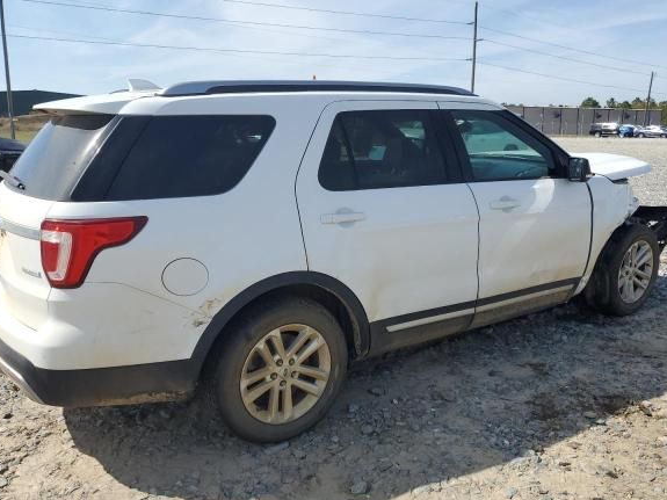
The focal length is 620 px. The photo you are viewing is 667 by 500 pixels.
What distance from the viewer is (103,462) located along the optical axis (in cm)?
313

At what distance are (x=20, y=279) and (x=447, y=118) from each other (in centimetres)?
256

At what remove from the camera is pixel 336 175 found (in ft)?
10.8

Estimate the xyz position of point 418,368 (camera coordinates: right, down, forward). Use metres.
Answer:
(0.57, 0.80, 4.19)

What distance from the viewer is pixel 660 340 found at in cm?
459

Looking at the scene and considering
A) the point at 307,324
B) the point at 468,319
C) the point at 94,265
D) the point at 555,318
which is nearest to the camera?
the point at 94,265

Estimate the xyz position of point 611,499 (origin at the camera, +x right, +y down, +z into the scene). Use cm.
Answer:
(125, 112, 279)

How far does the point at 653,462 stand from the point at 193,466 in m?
2.28

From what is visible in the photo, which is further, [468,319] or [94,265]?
[468,319]

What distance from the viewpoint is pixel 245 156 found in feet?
10.1

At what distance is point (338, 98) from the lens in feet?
11.2

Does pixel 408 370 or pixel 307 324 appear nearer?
pixel 307 324

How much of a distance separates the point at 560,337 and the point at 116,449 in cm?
321

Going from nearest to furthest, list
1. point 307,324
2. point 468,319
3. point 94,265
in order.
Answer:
point 94,265, point 307,324, point 468,319

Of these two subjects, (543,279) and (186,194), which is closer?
(186,194)

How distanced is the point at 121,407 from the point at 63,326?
3.58 feet

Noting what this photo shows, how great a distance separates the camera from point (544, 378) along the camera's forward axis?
400 centimetres

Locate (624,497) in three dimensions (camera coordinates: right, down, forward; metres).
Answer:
(1.32, 1.12, 2.80)

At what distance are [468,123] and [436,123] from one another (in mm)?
307

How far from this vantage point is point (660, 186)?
44.9ft

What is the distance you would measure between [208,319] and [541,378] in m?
2.28

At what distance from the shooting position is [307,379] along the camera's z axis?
334 centimetres

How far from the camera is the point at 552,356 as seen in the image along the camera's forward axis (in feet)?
14.2
